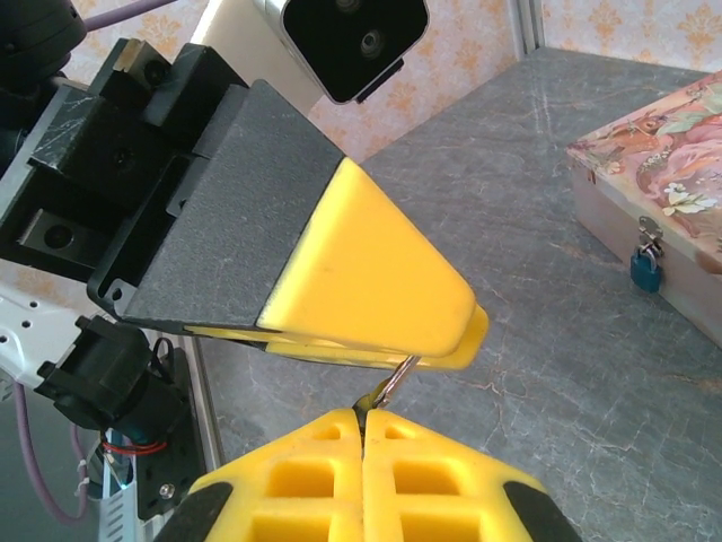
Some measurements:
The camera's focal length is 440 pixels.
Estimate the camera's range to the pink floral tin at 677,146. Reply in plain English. The z-distance from the camera to the pink floral tin at 677,146 is 35.2 cm.
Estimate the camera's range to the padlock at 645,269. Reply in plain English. The z-distance from the camera to the padlock at 645,269 is 34.4 cm.
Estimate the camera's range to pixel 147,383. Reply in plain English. The z-distance from the camera to pixel 147,383 is 43.1 cm.
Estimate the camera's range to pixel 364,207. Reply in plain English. The z-distance from the camera to pixel 364,207 is 8.0 cm.
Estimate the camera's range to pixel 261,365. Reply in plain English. The z-distance from the camera to pixel 261,365 is 48.9 cm.
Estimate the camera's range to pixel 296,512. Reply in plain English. The z-distance from the camera to pixel 296,512 is 5.9 cm.
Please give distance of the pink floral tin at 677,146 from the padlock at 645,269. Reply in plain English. The distance from the pink floral tin at 677,146 to the padlock at 645,269 is 10.4 cm.
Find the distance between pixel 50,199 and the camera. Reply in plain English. As far as I can tell, pixel 50,199 is 10.1 cm from the camera.
